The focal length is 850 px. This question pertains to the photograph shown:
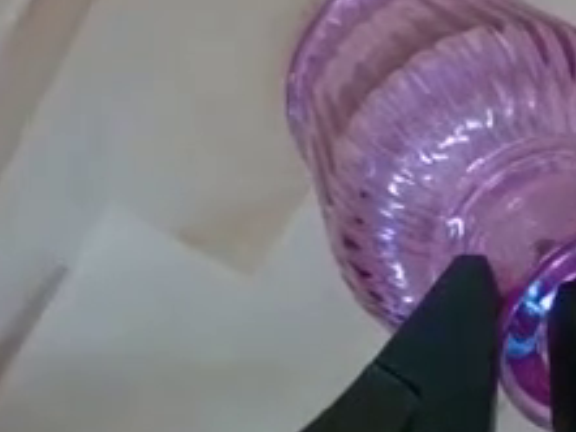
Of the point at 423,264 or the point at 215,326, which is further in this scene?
the point at 215,326

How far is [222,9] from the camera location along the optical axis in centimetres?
22.7

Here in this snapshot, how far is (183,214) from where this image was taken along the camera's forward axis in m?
0.248

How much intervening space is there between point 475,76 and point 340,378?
164 mm

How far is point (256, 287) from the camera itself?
0.840ft

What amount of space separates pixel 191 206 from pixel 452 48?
132 millimetres

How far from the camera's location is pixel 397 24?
0.146 metres

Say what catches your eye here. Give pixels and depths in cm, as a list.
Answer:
- small round vase [473, 160]: 11.4 cm

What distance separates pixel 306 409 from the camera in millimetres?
272

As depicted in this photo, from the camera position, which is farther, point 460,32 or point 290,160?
point 290,160

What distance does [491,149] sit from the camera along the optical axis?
11.3 cm

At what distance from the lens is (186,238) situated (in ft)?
0.821

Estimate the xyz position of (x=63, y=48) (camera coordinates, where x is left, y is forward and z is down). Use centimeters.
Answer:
(5.7, 23.1, -4.4)

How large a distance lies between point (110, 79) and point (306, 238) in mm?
69

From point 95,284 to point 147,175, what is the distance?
36mm

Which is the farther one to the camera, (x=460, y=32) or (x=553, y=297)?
(x=460, y=32)

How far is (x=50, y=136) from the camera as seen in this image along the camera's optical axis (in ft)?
0.785

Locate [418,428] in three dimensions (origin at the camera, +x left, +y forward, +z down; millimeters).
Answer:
(-10, 64, 16)
